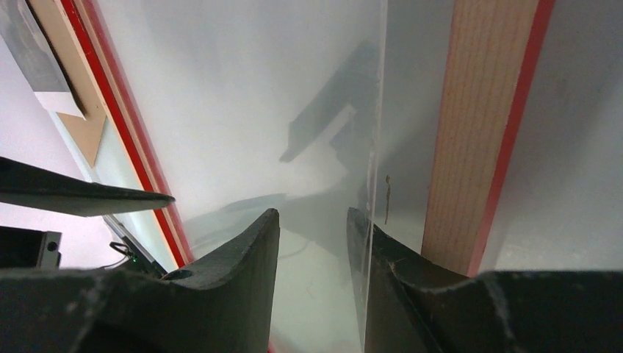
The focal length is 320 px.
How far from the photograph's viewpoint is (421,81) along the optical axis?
100 millimetres

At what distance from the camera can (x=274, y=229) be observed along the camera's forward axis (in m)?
0.12

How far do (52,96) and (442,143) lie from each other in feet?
2.25

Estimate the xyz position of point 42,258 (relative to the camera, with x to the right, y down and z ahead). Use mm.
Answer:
(-167, 50, 193)

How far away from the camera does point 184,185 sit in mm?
298

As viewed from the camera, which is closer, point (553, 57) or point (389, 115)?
point (553, 57)

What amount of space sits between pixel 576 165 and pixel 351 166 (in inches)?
3.03

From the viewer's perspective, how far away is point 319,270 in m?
0.20

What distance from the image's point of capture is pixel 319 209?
0.17 m

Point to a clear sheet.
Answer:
[330,110]

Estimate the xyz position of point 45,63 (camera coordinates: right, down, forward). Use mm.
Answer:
(-388, -165, 453)

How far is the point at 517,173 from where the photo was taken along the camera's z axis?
93 mm

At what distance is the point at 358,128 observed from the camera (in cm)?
12.7

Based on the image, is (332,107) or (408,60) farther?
(332,107)

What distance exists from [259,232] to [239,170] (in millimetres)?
109

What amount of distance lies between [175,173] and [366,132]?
0.23 metres

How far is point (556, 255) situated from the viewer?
0.318ft

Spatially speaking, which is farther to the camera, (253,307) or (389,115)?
(389,115)
